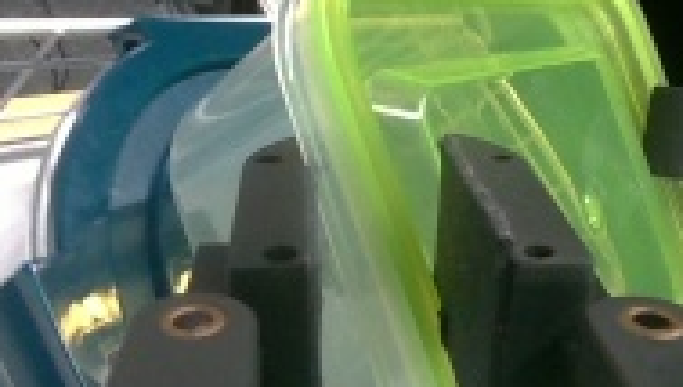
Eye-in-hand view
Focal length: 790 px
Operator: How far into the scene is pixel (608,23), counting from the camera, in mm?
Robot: 204
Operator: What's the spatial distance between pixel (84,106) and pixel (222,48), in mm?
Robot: 50
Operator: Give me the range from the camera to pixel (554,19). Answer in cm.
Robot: 20.0
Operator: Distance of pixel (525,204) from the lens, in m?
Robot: 0.093
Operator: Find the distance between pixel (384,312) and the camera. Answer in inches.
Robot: 4.2
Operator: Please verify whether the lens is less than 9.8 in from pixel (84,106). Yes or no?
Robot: yes
